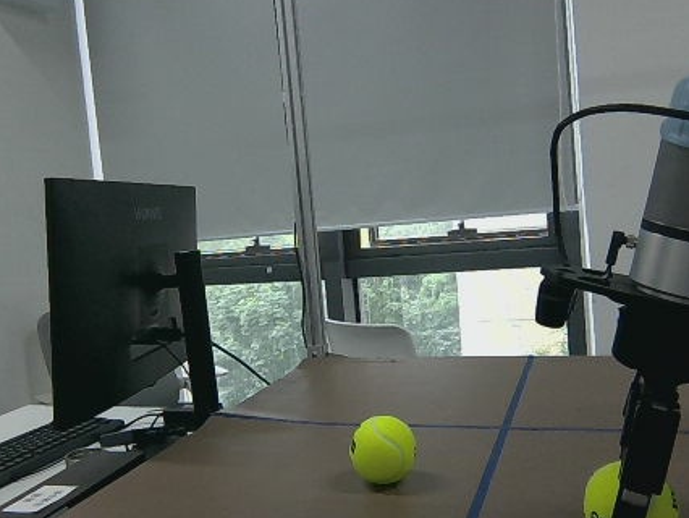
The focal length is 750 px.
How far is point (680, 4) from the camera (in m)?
2.17
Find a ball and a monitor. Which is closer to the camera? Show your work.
Ball: pixel (384, 441), depth ≈ 74.0 cm
Monitor: pixel (130, 319), depth ≈ 110.5 cm
Depths: 74.0 < 110.5
Closer: ball
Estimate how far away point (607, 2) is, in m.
2.23
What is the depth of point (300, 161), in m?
1.35
